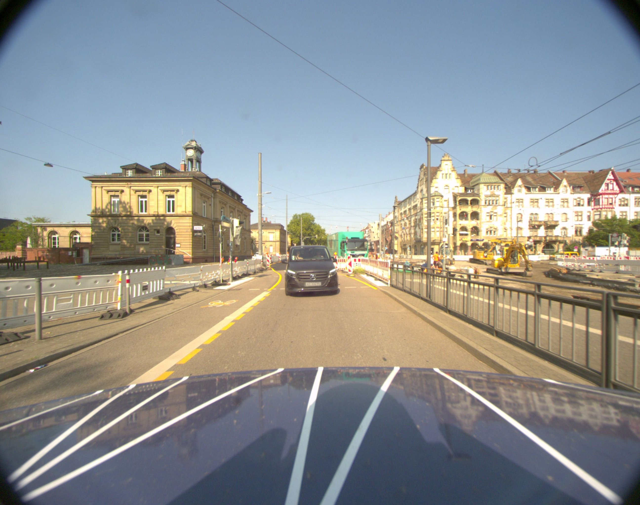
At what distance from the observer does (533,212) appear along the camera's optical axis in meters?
53.9

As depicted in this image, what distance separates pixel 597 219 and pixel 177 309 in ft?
249

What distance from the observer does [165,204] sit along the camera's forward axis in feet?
87.4

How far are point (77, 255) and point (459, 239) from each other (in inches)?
2621

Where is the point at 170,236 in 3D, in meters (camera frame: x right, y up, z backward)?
(-18.02, 2.22, -26.80)

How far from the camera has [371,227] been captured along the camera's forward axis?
11.9 meters

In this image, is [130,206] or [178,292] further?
[130,206]

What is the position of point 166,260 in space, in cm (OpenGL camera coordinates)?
(-1718, -65, -2491)

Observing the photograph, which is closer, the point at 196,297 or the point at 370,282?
the point at 196,297

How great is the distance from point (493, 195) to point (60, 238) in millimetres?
81193

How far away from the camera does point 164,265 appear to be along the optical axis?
81.8 ft

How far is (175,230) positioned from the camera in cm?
2649

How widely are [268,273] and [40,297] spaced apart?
46.1 ft

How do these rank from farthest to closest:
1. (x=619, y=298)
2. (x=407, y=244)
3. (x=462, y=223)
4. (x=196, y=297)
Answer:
(x=407, y=244) → (x=462, y=223) → (x=619, y=298) → (x=196, y=297)

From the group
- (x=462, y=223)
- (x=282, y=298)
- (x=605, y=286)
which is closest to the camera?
(x=282, y=298)

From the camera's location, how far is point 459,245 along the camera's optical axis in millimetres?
52214

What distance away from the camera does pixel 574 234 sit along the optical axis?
2124 inches

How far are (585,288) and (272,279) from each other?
1841cm

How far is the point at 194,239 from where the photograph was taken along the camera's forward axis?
88.6 feet

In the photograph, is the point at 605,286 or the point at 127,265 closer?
the point at 605,286

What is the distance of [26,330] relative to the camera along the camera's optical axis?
14.5 feet

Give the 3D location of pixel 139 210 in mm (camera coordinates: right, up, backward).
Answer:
(-21758, 5377, -26921)

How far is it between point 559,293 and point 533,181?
211 ft
